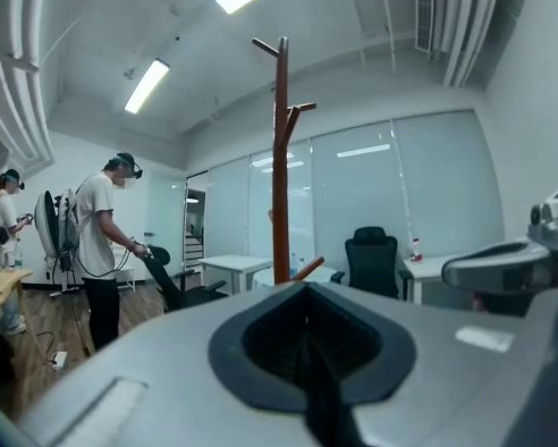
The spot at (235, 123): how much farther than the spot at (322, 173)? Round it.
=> 0.9 m
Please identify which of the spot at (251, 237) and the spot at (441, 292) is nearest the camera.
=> The spot at (441, 292)
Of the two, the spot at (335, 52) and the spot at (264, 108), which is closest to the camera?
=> The spot at (335, 52)
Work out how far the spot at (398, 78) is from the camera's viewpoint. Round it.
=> 1.5 m
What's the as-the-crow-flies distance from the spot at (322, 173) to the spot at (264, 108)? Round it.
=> 1.7 m
